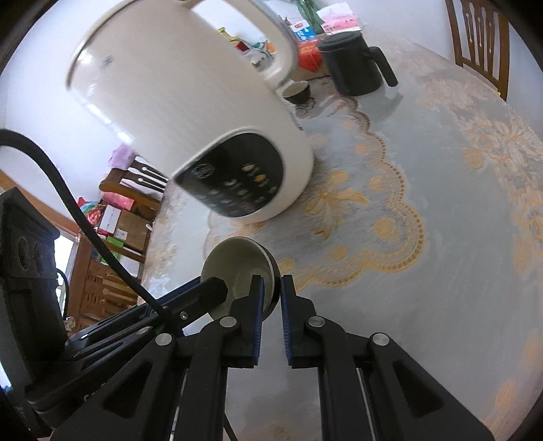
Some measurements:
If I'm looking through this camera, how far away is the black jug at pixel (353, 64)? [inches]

9.4

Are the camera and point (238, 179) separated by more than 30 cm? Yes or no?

no

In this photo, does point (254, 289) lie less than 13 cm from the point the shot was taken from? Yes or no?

yes

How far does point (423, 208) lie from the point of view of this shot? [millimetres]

167

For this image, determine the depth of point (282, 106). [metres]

0.197

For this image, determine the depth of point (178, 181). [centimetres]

19.3

